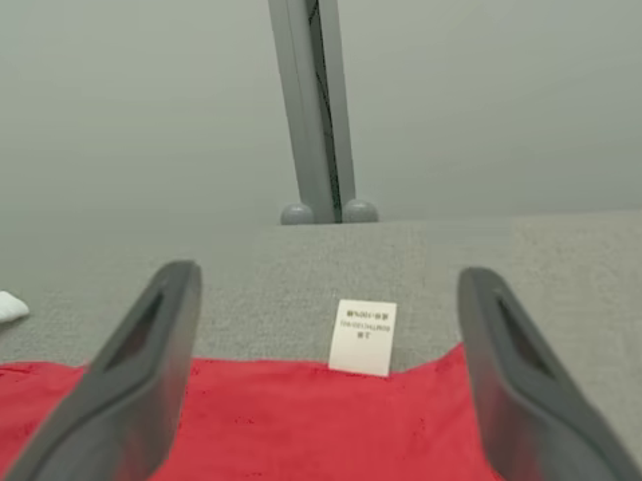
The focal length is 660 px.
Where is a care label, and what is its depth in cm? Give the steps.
Pixel: (361, 347)
Edges: (358, 373), (366, 301)
Apparent span = sqrt((366 - 358)**2 + (373 - 301)**2) = 72 px
Physical span ~ 3.0 cm
Depth = focal length * physical span / apparent span = 660 * 3.0 / 72 = 27.5 cm
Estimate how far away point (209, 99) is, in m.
0.690
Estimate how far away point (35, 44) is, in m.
0.684
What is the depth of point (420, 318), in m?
0.319
